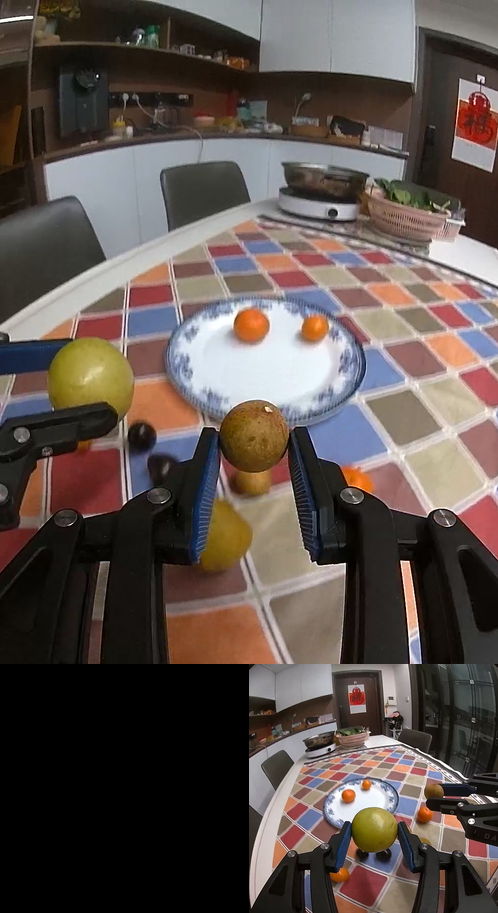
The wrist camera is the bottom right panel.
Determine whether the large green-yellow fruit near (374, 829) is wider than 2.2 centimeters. yes
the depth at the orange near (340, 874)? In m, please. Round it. 0.16
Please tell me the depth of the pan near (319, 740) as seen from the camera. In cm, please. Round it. 68
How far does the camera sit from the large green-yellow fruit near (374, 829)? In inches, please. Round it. 4
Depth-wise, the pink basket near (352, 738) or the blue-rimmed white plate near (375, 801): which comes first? blue-rimmed white plate
